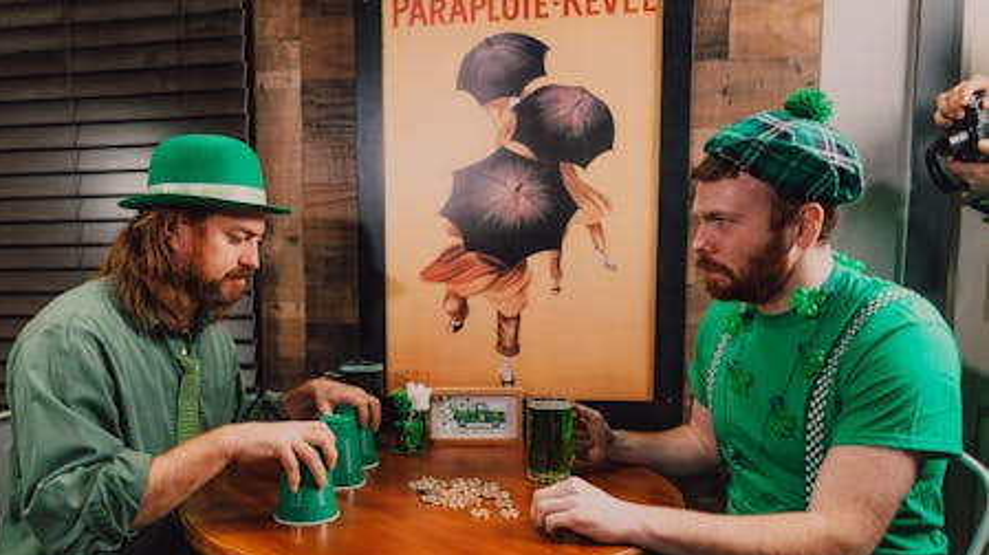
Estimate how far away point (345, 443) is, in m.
1.54
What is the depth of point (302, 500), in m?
1.35
